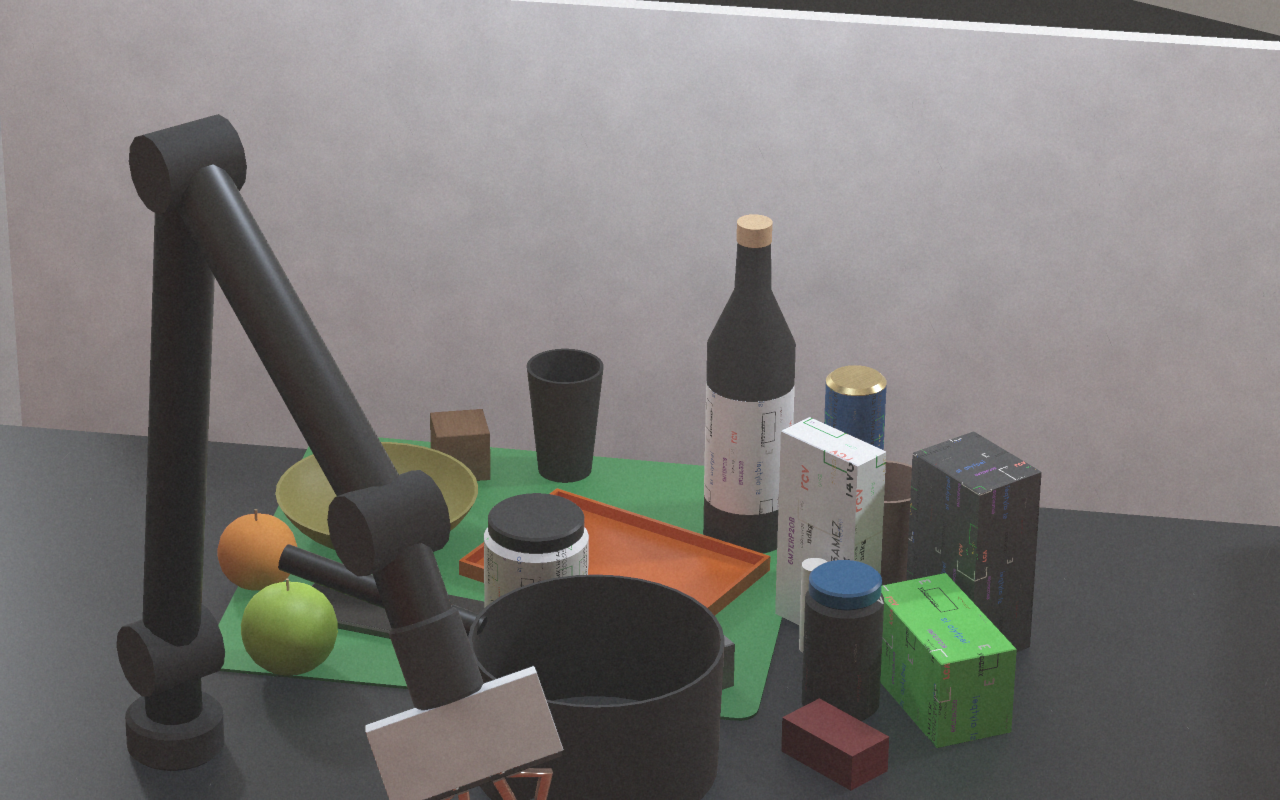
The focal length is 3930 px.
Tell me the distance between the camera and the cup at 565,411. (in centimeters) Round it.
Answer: 348 centimetres
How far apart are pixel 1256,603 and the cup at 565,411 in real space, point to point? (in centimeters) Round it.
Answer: 63 centimetres
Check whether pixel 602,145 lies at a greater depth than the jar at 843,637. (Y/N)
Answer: Y
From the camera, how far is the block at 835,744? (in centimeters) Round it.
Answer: 309 centimetres
